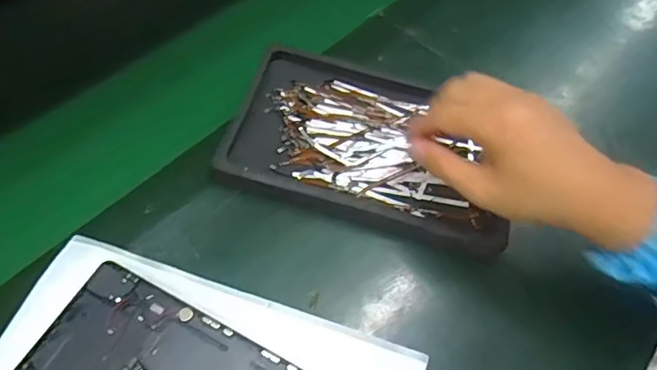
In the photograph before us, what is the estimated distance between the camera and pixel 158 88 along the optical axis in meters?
0.682

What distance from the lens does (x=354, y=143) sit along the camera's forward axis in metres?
0.427

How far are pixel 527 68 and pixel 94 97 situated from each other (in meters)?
0.542

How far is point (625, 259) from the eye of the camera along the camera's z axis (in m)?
0.324

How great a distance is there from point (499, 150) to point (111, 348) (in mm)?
295

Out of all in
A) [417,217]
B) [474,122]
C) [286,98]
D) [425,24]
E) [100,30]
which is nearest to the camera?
[474,122]

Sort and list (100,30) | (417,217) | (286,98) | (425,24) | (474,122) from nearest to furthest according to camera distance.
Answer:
(474,122) < (417,217) < (286,98) < (425,24) < (100,30)

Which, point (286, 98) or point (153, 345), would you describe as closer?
point (153, 345)

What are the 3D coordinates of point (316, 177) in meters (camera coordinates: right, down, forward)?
(-0.010, -0.006, 0.414)

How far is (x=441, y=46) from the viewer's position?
0.542 metres

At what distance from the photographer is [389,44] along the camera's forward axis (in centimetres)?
52.8

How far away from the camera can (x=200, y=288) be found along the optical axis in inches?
14.34

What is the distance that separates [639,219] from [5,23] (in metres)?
0.692

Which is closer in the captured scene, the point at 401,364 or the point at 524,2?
the point at 401,364

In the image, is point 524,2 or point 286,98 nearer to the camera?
point 286,98

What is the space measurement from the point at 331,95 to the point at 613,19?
38.3 cm

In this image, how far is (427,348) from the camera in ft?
1.185

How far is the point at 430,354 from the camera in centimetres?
35.9

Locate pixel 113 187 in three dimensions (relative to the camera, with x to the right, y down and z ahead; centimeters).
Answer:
(-28.5, 0.3, 64.8)

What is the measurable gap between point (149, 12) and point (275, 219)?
42.0cm

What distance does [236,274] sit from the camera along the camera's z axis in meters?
0.383

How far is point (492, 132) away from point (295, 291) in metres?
0.187

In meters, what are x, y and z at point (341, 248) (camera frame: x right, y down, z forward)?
(0.010, 0.052, 0.404)
